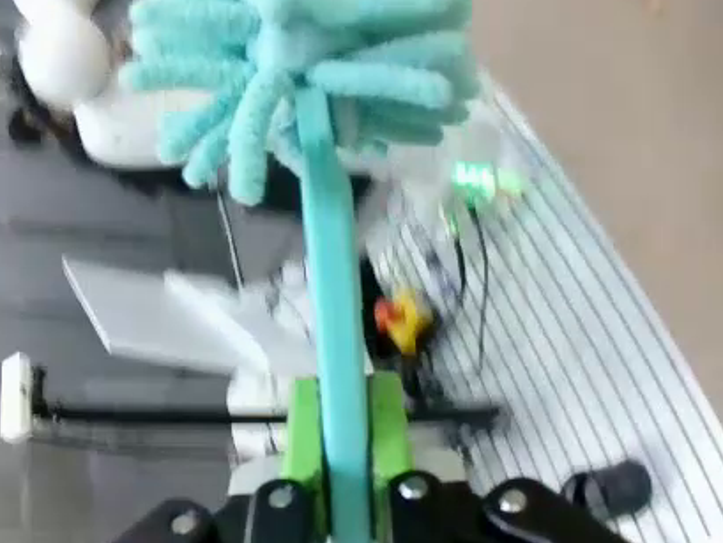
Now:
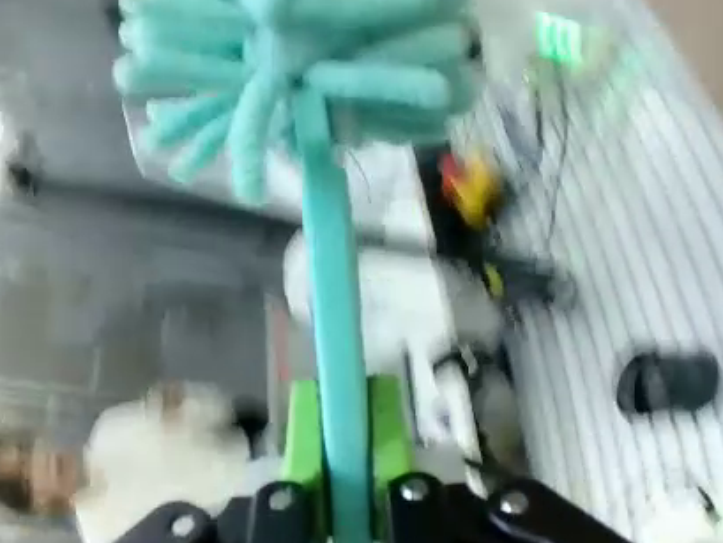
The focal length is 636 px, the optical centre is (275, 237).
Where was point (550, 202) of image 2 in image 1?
[477, 337]
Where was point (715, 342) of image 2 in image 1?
[643, 454]
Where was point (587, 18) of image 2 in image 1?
[499, 164]
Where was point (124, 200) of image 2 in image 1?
[130, 416]
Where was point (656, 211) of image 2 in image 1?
[577, 339]
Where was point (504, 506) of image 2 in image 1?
on the gripper
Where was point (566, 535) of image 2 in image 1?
on the gripper
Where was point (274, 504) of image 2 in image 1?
on the gripper
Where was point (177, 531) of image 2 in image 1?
on the gripper
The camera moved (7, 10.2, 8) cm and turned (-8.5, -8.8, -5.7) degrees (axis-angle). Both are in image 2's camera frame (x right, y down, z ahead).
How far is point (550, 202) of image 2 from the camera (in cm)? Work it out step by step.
Same point in image 1: (477, 337)
Lens distortion: too large to triangulate
Depth ≈ 85.1 cm
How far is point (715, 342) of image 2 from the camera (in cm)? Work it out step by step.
Same point in image 1: (643, 454)
Lens distortion: too large to triangulate
Depth ≈ 55.4 cm
